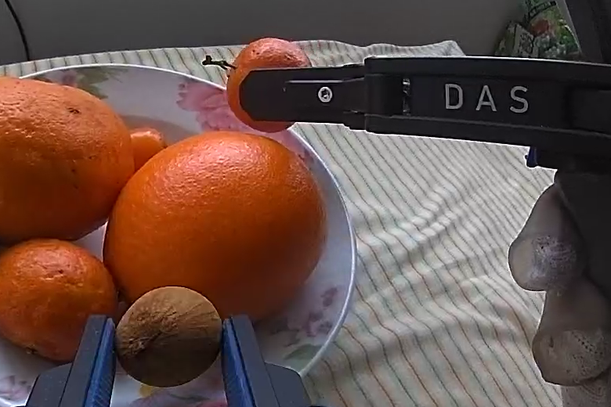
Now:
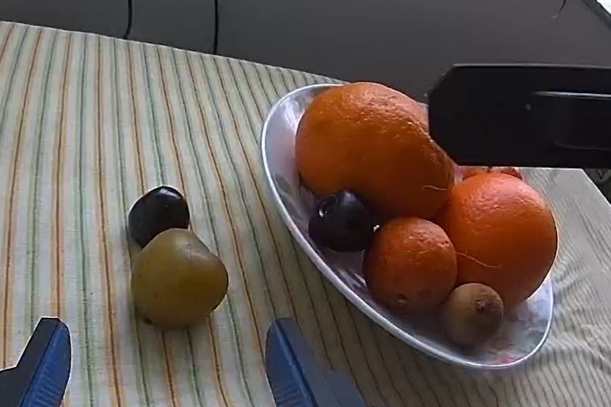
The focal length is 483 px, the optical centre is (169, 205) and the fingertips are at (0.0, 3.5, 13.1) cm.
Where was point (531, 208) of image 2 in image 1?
[232, 179]
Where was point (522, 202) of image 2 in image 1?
[214, 175]
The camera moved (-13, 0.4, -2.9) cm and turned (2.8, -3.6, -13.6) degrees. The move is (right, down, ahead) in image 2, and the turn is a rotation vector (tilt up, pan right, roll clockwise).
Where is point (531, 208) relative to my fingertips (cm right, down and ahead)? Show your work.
In image 1: (232, 179)
Lens distortion: too large to triangulate
Depth ≈ 16.8 cm
Right of the camera ≈ 15.9 cm
Down from the camera ≈ 0.1 cm
Offset = (right, down, depth) − fingertips = (15.9, 0.1, 16.8) − (0.0, 3.5, 13.1) = (15.9, -3.4, 3.7) cm
Would the fingertips close on that exact spot? no
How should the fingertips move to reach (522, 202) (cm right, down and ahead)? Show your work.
In image 1: (214, 175)
Lens distortion: too large to triangulate
Depth ≈ 16.9 cm
Right of the camera ≈ 15.4 cm
Down from the camera ≈ -0.1 cm
Offset = (right, down, depth) − fingertips = (15.4, -0.1, 16.9) − (0.0, 3.5, 13.1) = (15.4, -3.6, 3.8) cm
Would the fingertips close on that exact spot? no
